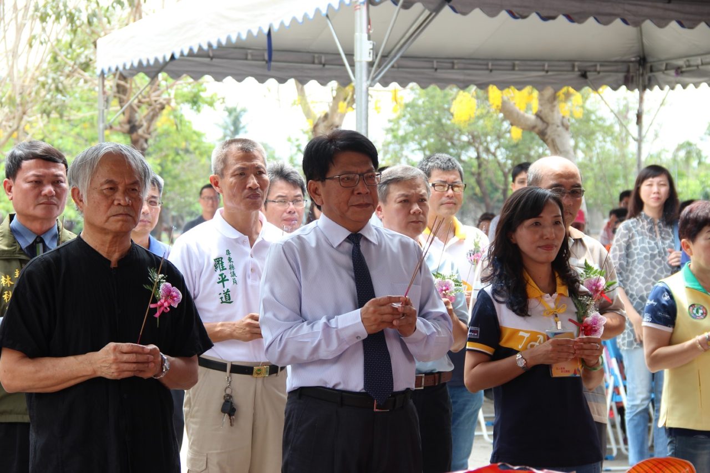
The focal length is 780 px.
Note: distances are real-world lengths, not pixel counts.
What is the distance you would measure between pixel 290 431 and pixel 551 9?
11.6 ft

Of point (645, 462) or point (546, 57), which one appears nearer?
point (645, 462)

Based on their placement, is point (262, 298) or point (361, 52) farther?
point (361, 52)

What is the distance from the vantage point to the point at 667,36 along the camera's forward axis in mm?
7641

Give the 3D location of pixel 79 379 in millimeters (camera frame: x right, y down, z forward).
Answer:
(-866, 450, 2467)

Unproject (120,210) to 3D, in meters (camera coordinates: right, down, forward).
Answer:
(-0.78, -0.09, 2.62)

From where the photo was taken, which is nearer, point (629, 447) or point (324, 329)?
point (324, 329)

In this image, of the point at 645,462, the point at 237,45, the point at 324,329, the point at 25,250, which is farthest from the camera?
the point at 237,45

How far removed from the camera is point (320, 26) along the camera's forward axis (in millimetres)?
7086

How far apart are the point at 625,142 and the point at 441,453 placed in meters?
36.2

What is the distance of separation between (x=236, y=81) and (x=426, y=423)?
16.5ft

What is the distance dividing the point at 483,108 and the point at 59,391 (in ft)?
86.8

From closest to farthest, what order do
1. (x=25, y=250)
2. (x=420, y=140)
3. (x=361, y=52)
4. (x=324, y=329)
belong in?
1. (x=324, y=329)
2. (x=25, y=250)
3. (x=361, y=52)
4. (x=420, y=140)

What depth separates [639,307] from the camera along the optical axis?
19.3ft

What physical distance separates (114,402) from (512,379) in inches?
61.0

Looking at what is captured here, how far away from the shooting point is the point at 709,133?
110ft

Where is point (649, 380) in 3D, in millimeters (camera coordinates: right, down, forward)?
(2079, 1019, 5543)

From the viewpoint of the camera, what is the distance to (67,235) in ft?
11.9

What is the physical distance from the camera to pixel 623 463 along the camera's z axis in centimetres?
621

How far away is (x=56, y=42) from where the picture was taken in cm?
1265

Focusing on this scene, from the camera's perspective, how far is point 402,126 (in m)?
35.9

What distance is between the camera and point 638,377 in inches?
220

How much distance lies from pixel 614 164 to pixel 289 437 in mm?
37420
